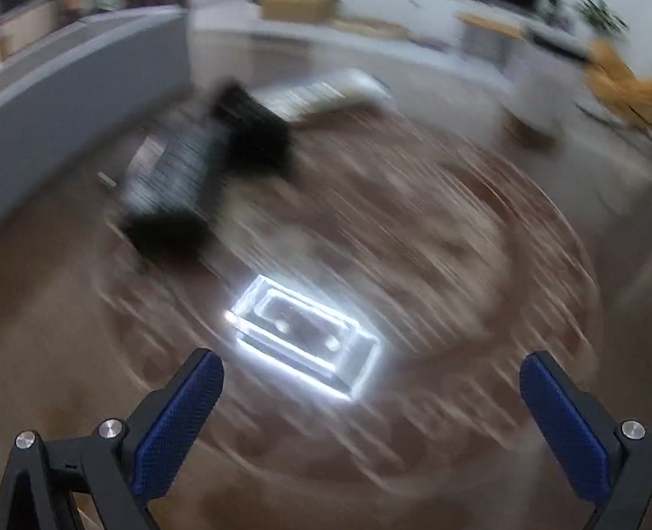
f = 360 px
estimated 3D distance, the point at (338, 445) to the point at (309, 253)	0.110 metres
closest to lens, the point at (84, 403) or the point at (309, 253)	the point at (84, 403)
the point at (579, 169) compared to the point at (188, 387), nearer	the point at (188, 387)
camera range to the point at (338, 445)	0.141 metres
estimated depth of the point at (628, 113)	1.117 metres
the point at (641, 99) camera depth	1.013 metres
